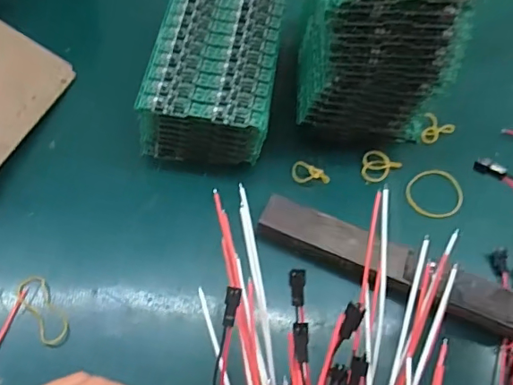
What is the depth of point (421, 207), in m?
0.391
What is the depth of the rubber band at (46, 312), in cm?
33.9
